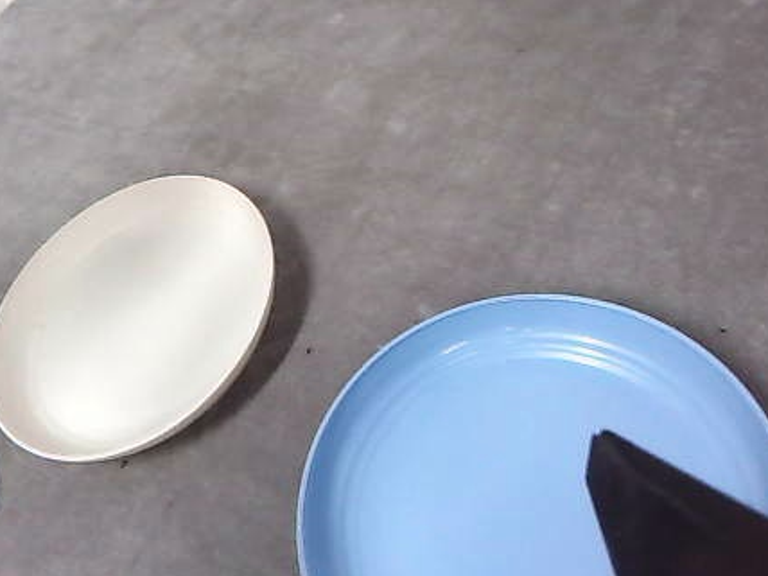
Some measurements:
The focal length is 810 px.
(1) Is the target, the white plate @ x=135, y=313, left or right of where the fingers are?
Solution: left
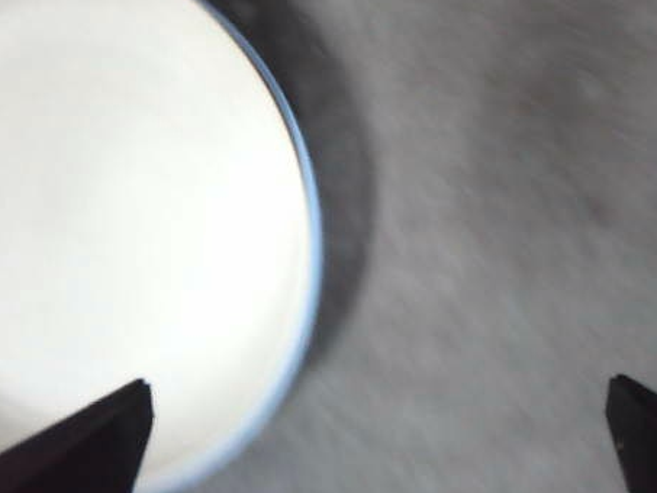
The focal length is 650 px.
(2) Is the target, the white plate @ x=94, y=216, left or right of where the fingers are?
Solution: left
